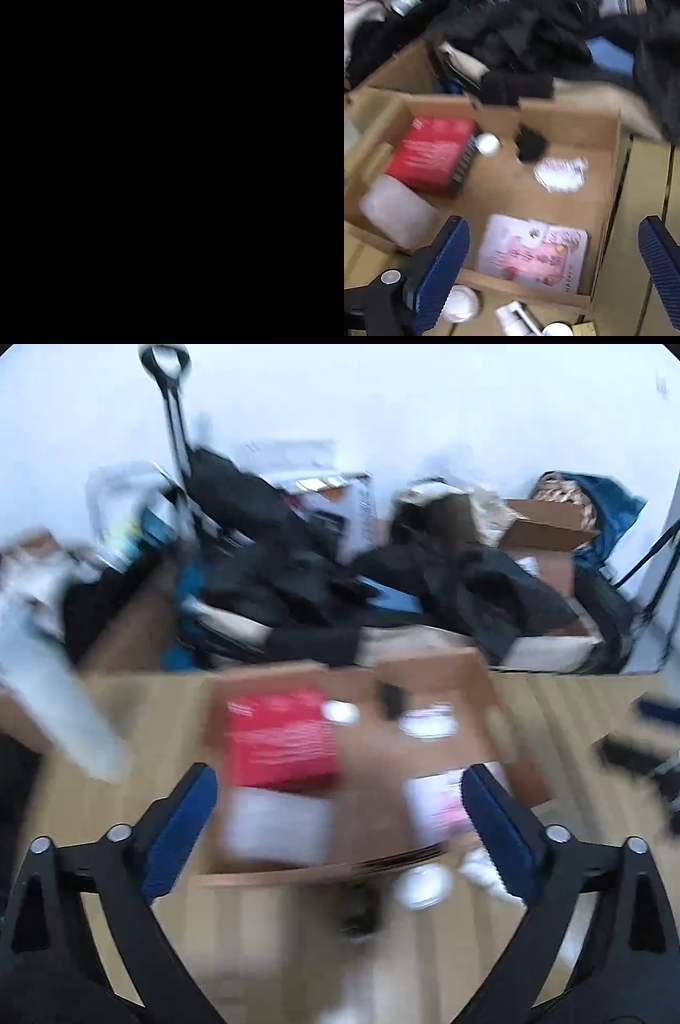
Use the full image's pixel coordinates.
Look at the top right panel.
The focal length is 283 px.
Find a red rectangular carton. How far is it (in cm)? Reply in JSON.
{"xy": [431, 150], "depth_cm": 33.7}
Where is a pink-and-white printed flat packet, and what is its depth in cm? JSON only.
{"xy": [534, 253], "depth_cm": 26.0}
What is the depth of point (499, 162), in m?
0.360
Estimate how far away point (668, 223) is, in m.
0.289
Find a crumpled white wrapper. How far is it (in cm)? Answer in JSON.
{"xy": [561, 173], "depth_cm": 34.0}
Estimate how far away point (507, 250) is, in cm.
26.5
